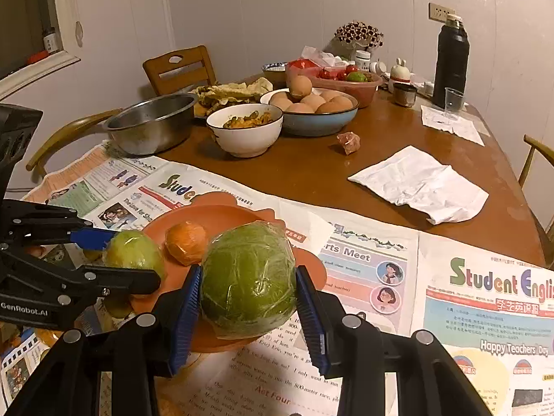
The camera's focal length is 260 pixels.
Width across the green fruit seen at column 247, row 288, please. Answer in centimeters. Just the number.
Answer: 4
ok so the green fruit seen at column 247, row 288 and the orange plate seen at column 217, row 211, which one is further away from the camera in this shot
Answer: orange plate
